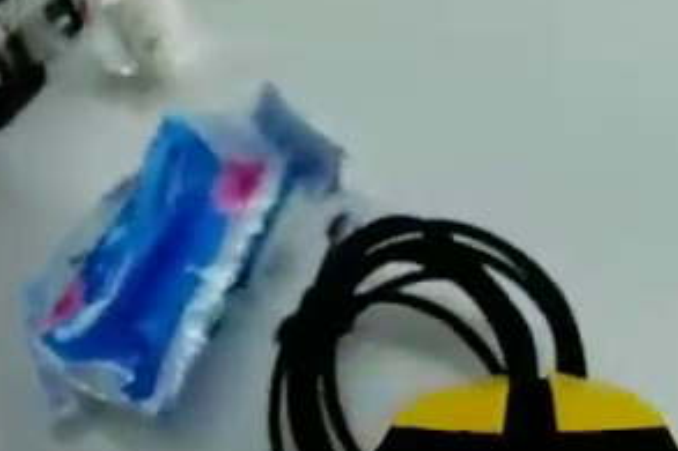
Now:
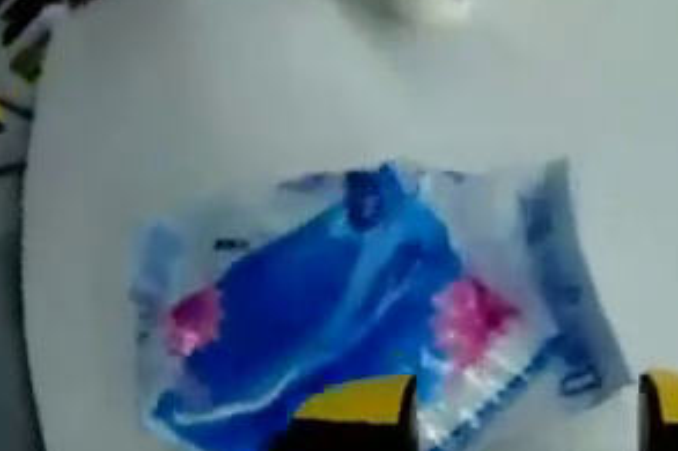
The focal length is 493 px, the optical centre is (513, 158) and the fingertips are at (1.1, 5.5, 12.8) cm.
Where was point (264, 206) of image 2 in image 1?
[95, 219]
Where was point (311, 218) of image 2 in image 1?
[125, 204]
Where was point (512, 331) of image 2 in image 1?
[263, 177]
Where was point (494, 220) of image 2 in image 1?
[236, 130]
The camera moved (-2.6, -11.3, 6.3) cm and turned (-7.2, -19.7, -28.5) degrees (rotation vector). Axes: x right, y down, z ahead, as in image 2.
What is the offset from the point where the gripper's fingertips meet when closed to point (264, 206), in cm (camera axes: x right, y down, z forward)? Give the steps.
In image 1: (95, 219)
Lens distortion: too large to triangulate
Depth by eye ≈ 20.3 cm
Right of the camera ≈ -11.3 cm
Down from the camera ≈ 2.2 cm
From the fingertips = (right, down, depth) - fingertips = (-11.3, 2.2, 20.3) - (1.1, 5.5, 12.8) = (-12.4, -3.3, 7.5) cm
Between the fingers? no
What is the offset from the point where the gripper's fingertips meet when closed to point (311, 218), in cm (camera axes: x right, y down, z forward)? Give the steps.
In image 1: (125, 204)
Lens distortion: too large to triangulate
Depth by eye ≈ 19.9 cm
Right of the camera ≈ -8.7 cm
Down from the camera ≈ 2.6 cm
From the fingertips = (right, down, depth) - fingertips = (-8.7, 2.6, 19.9) - (1.1, 5.5, 12.8) = (-9.8, -2.9, 7.1) cm
Between the fingers? no
